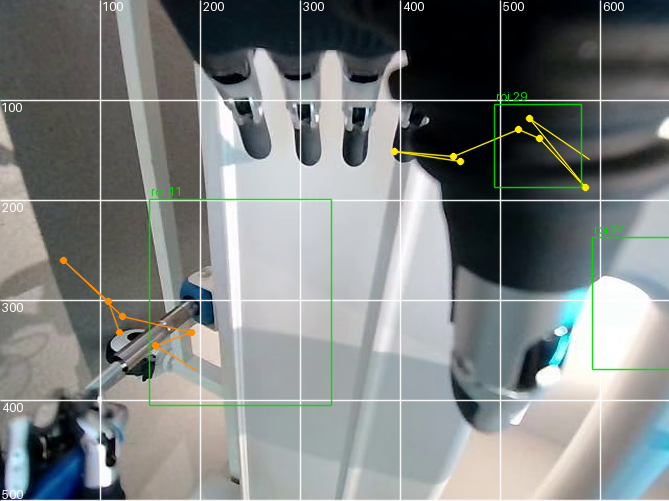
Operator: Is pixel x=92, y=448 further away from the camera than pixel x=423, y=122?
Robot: Yes.
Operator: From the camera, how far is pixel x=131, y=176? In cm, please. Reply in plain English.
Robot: From the lens, pixel x=131, y=176 is about 61.2 cm away.
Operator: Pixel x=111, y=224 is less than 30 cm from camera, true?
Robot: No.
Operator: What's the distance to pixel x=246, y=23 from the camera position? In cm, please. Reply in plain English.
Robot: Relative to the camera, pixel x=246, y=23 sits at a depth of 6.8 cm.
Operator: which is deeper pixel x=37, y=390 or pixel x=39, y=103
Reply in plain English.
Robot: Looking at pixel x=37, y=390 and pixel x=39, y=103, the one further back is pixel x=37, y=390.
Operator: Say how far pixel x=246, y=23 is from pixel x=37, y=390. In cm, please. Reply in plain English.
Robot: The estimated distance from pixel x=37, y=390 to pixel x=246, y=23 is 75.5 cm.
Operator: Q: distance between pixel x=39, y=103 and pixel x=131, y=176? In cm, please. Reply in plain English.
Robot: The Euclidean distance from pixel x=39, y=103 to pixel x=131, y=176 measures 16.2 cm.
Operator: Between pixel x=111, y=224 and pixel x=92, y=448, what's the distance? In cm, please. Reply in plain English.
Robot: The distance from pixel x=111, y=224 to pixel x=92, y=448 is 50.9 cm.
